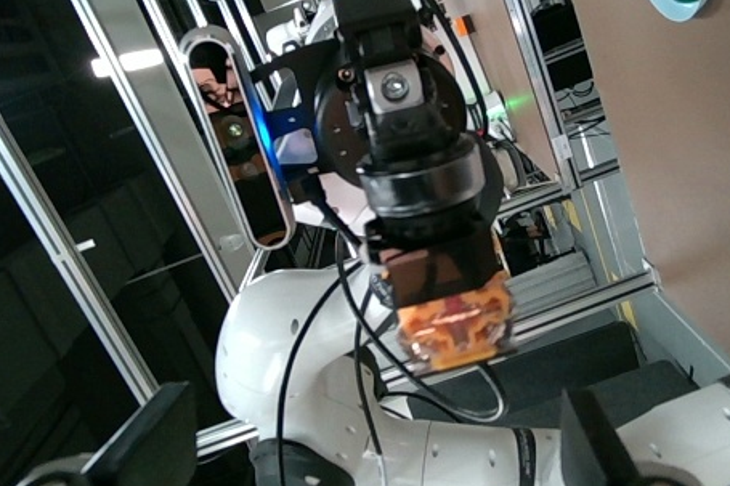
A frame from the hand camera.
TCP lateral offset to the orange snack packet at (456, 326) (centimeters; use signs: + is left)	-2.0
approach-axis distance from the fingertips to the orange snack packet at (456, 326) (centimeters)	0.8
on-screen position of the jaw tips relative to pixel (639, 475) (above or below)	above
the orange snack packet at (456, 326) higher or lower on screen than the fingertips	higher
